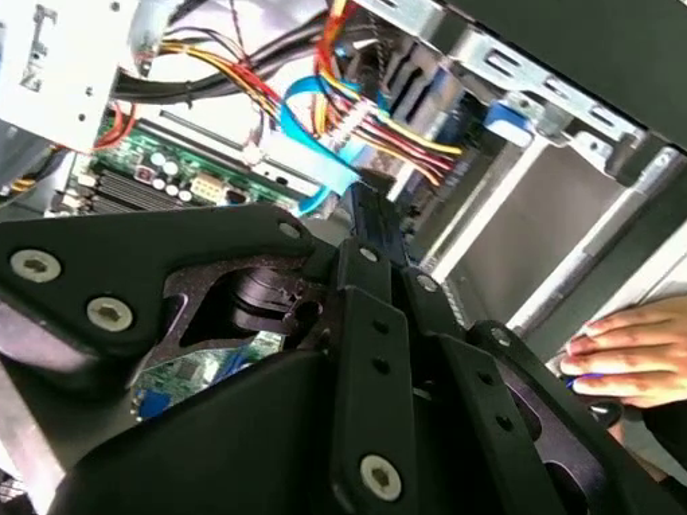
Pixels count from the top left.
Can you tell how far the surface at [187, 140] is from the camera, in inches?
13.7 in
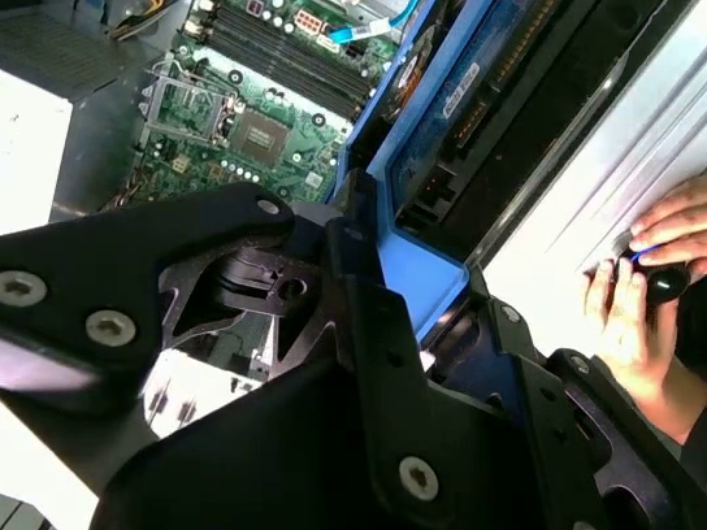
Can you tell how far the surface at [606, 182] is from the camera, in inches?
18.5 in
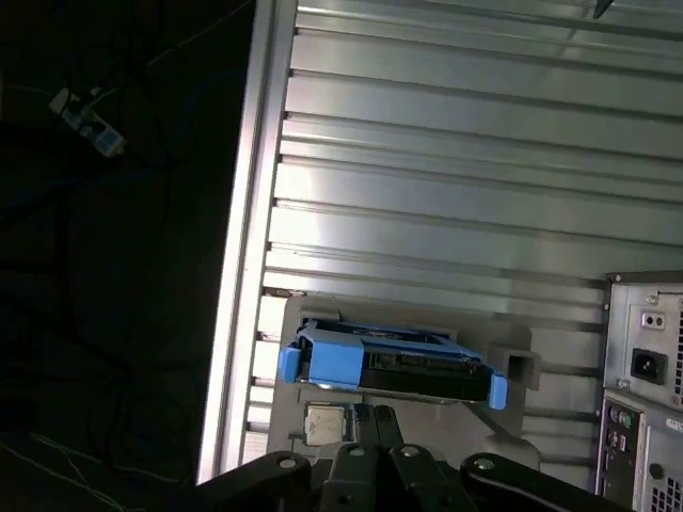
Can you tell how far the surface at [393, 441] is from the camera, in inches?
4.9 in
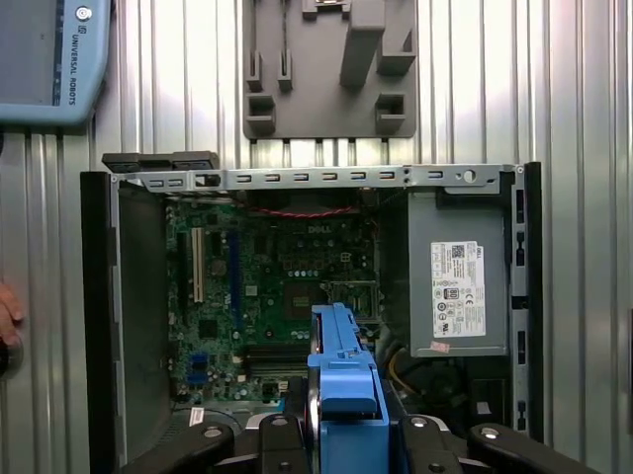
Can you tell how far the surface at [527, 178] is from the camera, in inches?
12.0 in
